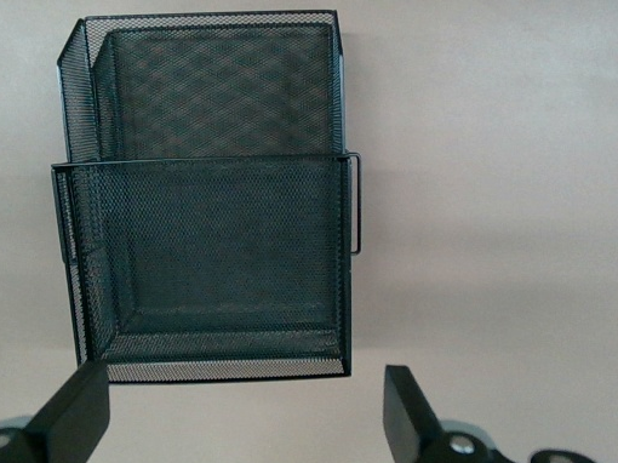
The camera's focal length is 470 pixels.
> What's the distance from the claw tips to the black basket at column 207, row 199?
0.387 metres
